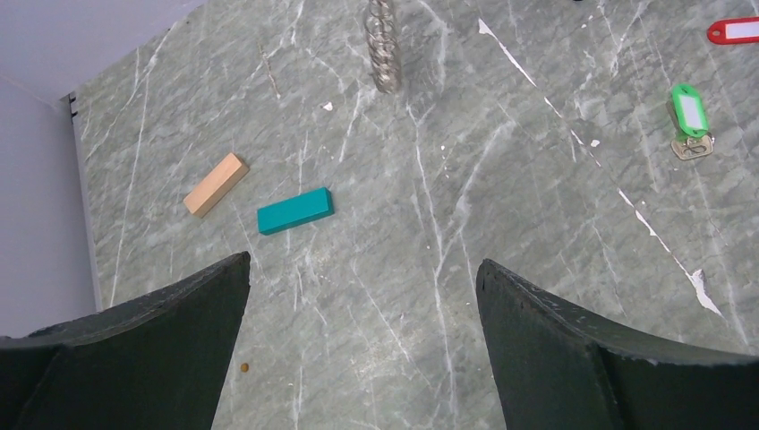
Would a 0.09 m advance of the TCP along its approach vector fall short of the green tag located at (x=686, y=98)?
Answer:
yes
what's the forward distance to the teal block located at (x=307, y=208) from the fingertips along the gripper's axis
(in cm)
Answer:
I'd say 16.1 cm.
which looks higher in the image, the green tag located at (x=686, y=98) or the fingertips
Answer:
The green tag located at (x=686, y=98) is higher in the image.
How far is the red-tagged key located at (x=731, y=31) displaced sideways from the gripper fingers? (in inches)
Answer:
Probably 11.6 in right.
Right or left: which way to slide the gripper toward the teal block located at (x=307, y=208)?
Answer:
The answer is left.
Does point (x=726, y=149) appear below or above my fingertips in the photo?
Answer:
In the photo, point (x=726, y=149) is above the fingertips.
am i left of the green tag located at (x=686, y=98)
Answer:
yes
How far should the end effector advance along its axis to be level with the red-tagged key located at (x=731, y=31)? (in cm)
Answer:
Estimated 23.9 cm.
